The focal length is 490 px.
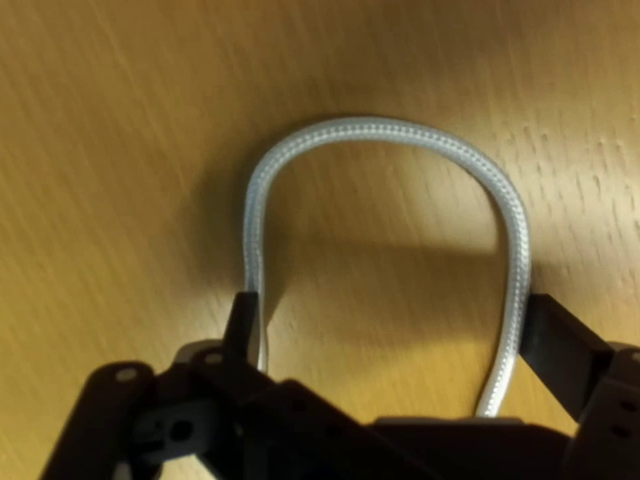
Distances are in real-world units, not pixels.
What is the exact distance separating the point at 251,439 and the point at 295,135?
8.7cm

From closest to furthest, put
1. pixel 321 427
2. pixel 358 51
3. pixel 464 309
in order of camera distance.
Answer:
pixel 321 427 < pixel 358 51 < pixel 464 309

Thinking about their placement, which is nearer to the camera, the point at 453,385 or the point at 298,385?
the point at 298,385

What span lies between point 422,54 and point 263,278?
82mm

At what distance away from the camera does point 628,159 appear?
0.148m

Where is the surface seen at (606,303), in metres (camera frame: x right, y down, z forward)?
(0.092, 0.020, 0.161)

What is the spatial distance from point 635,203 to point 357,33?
0.098 metres

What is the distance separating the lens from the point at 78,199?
0.500ft

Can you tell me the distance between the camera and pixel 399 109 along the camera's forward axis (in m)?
0.145

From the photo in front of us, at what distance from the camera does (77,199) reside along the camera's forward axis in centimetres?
15.2

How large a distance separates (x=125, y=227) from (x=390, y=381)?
0.336ft

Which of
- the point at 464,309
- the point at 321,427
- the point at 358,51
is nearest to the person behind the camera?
the point at 321,427

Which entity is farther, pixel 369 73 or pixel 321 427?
pixel 369 73

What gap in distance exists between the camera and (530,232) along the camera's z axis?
0.155 metres

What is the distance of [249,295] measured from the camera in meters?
0.148

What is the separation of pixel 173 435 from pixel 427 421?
2.25 inches

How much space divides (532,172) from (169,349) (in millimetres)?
131

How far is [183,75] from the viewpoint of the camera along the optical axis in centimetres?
14.2

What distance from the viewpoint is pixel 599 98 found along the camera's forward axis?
14.4cm

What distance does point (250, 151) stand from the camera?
148 millimetres

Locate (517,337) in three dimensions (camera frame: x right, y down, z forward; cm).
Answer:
(6.4, 3.2, 16.2)

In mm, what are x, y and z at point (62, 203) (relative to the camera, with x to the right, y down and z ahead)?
(-82, -12, 153)
